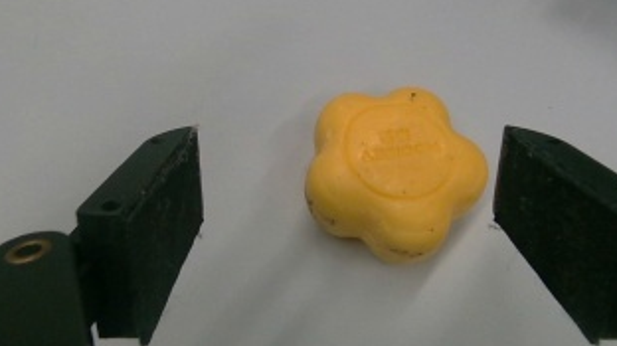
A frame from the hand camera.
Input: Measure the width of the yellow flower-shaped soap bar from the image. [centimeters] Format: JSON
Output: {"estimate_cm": 5.8}
